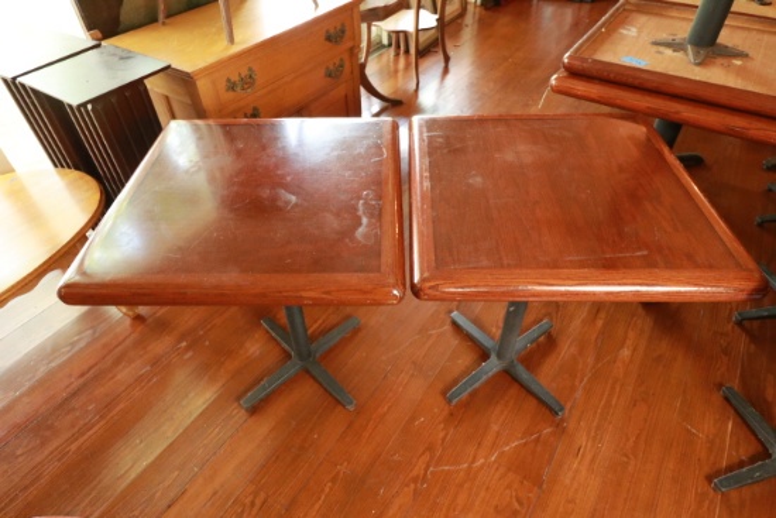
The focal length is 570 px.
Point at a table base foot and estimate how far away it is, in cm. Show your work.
Pixel: (302, 357)
Opposite edges: (241, 405), (353, 316)
Size in pixels = sqrt((353 - 241)^2 + (405 - 316)^2) = 143 px
True size: about 46.5 cm
Depth = focal length * true size / size in pixels = 570 * 46.5 / 143 = 185.3 cm
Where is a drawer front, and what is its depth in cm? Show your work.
Pixel: (277, 59)
Opposite edges: (202, 98), (352, 23)
Size in pixels = sqrt((352 - 202)^2 + (98 - 23)^2) = 168 px
True size: about 61.1 cm
Depth = focal length * true size / size in pixels = 570 * 61.1 / 168 = 207.3 cm
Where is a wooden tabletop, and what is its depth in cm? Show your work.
Pixel: (563, 215)
Opposite edges: (411, 187), (749, 257)
Size in pixels = sqrt((749 - 411)^2 + (257 - 187)^2) = 345 px
True size: about 74.0 cm
Depth = focal length * true size / size in pixels = 570 * 74.0 / 345 = 122.3 cm
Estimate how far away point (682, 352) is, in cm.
196.1
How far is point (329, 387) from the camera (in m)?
1.836
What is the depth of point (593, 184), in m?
1.307
